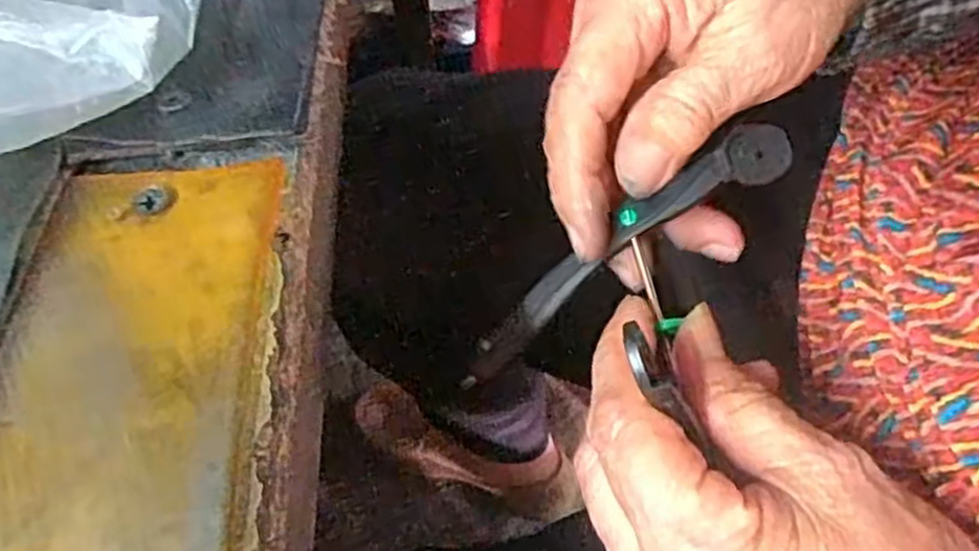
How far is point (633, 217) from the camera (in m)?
0.228
